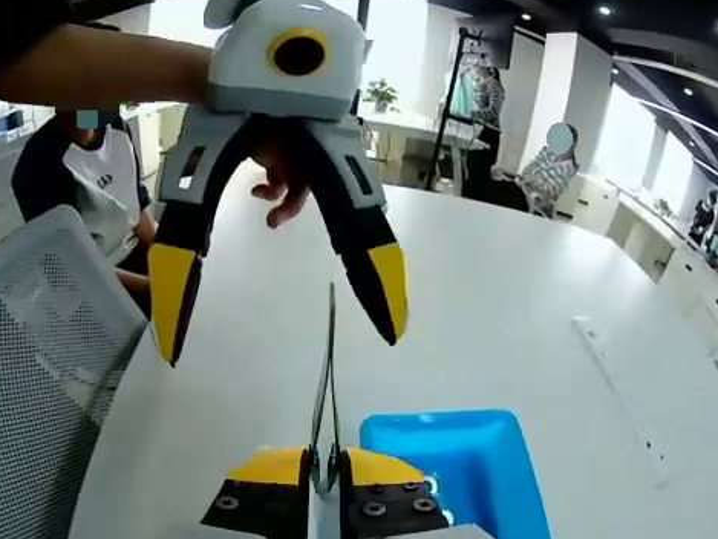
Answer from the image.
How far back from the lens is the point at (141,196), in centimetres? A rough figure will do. From the viewpoint of this photo, the point at (141,196) is 73 centimetres away.
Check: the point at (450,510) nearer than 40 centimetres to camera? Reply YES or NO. YES
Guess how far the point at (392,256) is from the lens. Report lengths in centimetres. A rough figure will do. The z-distance from the camera to the point at (392,256) is 16 centimetres.
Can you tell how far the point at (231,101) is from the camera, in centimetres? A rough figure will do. From the lens, the point at (231,101) is about 14 centimetres away.
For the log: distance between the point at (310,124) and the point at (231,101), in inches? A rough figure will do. The vector from the point at (310,124) to the point at (231,101) has a length of 2 inches.
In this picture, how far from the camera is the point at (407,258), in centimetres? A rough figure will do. The point at (407,258) sits 48 centimetres from the camera.
